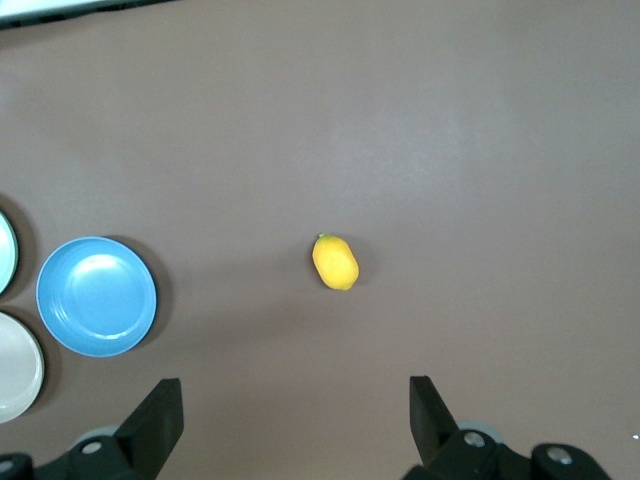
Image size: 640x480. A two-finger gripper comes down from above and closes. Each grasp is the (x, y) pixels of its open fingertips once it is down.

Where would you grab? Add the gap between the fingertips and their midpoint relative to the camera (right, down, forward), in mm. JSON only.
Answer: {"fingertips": [[312, 271], [357, 248]], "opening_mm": 78, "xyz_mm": [19, 29, 594]}

